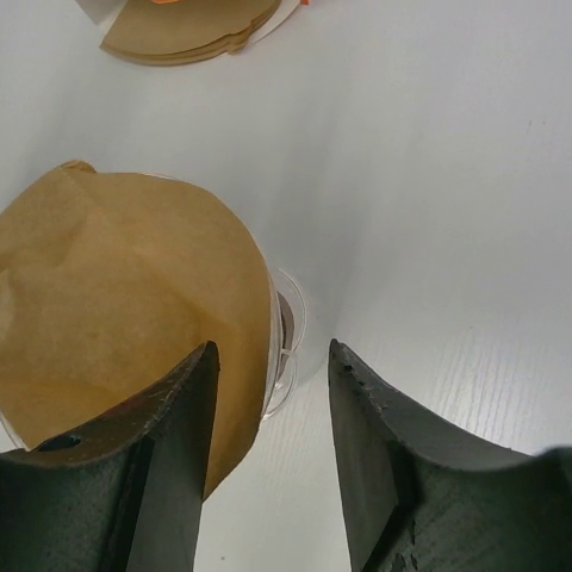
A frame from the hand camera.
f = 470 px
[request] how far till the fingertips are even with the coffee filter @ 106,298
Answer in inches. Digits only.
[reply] 0.7
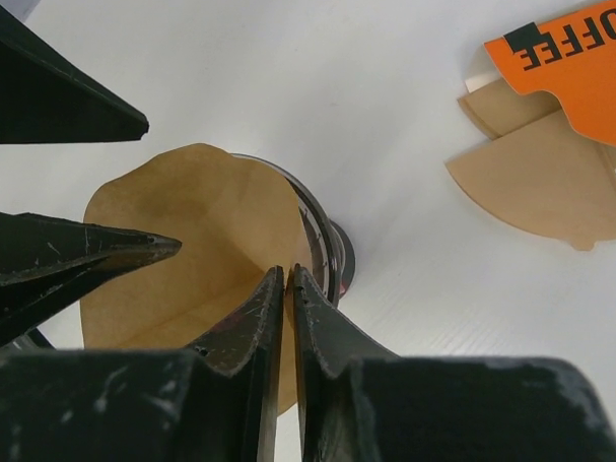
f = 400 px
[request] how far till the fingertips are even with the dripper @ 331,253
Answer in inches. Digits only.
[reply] 0.6
